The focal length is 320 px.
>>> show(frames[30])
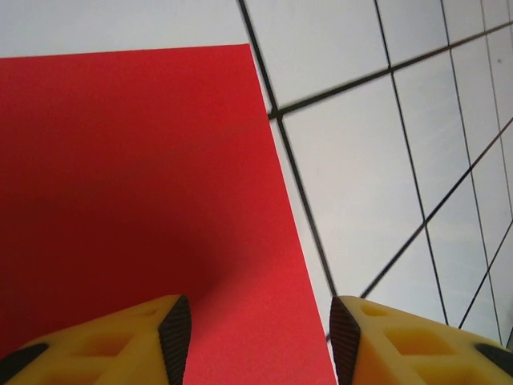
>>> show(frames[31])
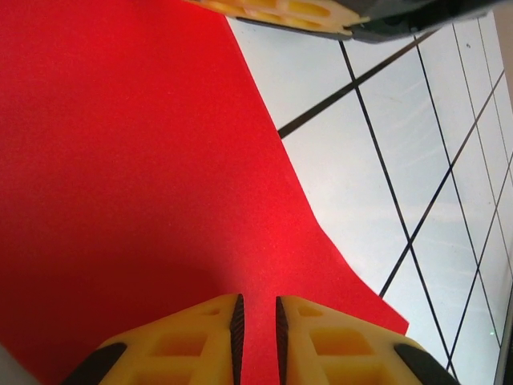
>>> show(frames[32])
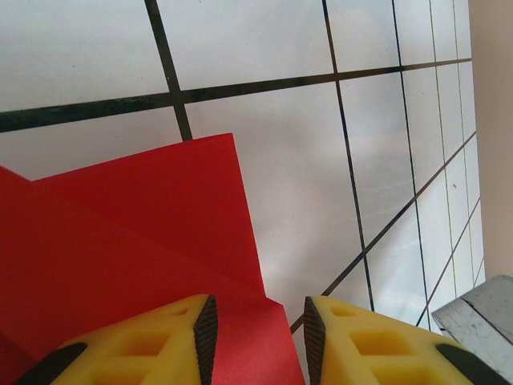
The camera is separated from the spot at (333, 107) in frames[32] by 160mm.
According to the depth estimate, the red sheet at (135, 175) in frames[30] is 89mm from the camera.
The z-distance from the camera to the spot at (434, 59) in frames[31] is 243mm.
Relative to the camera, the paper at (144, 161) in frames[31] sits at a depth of 86mm.
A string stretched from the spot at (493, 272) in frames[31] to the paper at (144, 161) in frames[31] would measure 361mm.
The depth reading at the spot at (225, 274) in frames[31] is 100mm.
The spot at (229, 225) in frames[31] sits 102mm from the camera.
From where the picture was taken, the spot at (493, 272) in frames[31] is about 313mm away.
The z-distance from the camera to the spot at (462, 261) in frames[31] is 253mm.
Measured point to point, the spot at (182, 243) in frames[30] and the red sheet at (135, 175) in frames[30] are 25mm apart.
